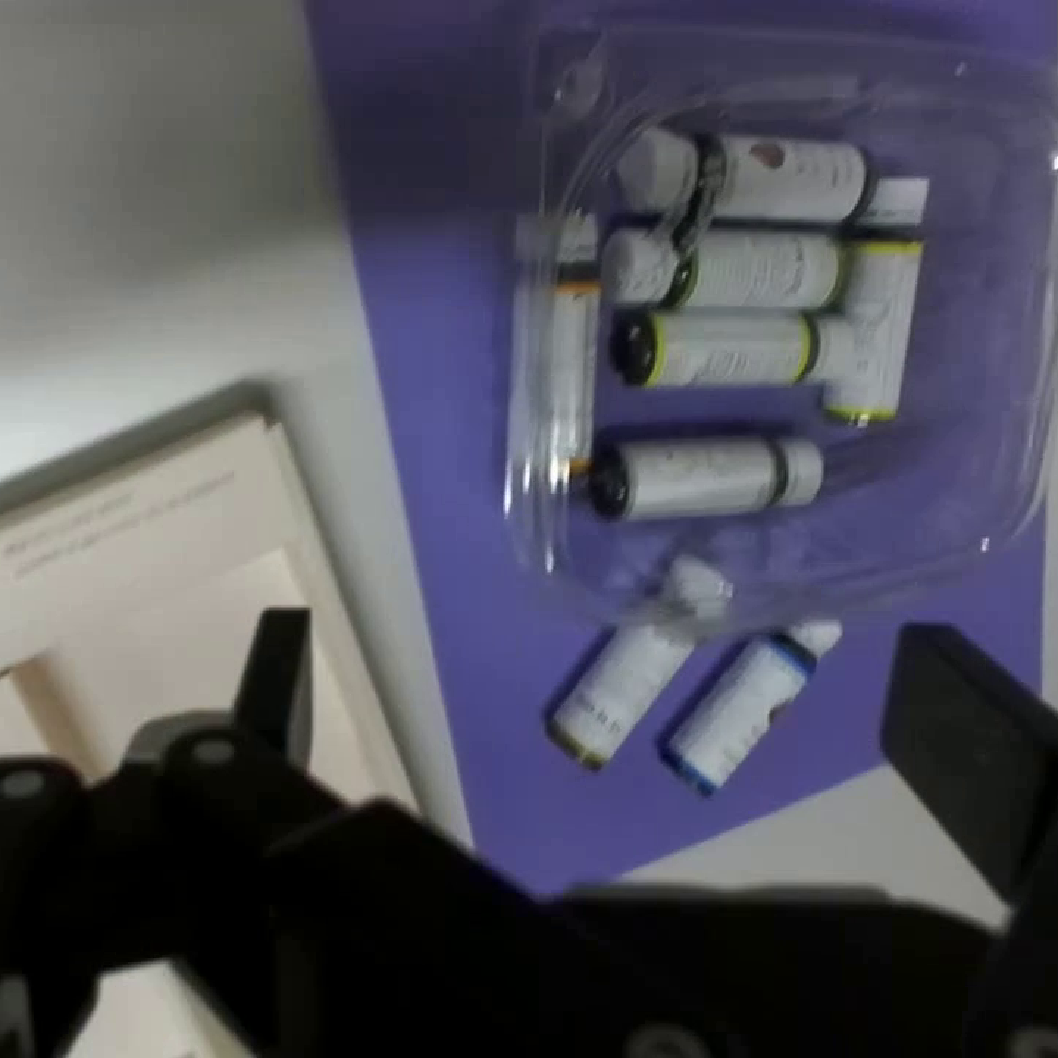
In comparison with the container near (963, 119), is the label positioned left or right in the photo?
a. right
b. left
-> b
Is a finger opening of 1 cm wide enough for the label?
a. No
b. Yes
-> a
